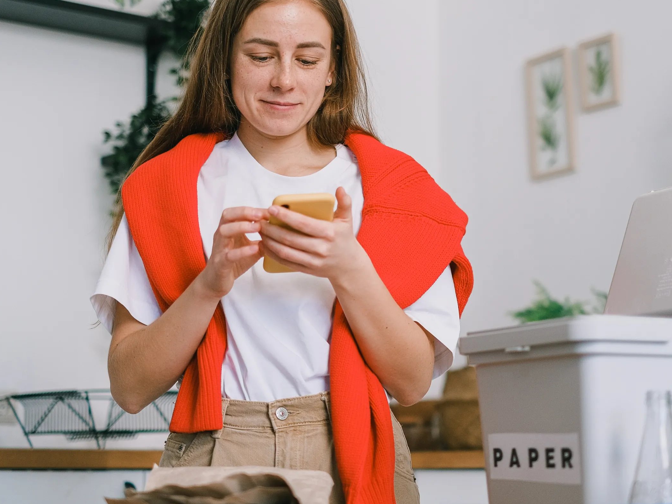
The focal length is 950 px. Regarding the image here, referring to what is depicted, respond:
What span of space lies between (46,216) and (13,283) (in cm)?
21

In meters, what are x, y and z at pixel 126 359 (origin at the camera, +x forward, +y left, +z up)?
(1.04, 0.23, -0.12)

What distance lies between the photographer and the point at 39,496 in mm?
2084

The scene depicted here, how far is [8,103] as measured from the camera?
2722 millimetres

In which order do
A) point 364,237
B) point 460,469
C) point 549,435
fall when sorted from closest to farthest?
point 549,435, point 364,237, point 460,469

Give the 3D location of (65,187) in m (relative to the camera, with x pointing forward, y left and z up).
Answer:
(2.78, 0.78, 0.19)

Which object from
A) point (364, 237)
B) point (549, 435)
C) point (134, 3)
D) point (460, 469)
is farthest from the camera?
point (134, 3)

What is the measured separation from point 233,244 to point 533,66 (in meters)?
2.35

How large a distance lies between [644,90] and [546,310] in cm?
72

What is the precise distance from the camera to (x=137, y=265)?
3.66ft

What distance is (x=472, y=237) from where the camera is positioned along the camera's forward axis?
3.29 metres

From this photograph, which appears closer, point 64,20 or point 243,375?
point 243,375

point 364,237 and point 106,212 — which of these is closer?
point 364,237

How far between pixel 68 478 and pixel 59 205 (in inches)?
36.3

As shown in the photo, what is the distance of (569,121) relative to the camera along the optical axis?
9.63 ft

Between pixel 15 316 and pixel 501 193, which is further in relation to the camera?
pixel 501 193

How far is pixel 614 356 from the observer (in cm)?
85

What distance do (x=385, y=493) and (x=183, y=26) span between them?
2105 millimetres

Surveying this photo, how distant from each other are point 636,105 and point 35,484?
1900mm

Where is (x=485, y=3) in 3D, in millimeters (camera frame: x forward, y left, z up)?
(3324, -525, 873)

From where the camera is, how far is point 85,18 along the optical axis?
2.74 m

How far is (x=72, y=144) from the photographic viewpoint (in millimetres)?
2801

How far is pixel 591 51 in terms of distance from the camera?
287 centimetres
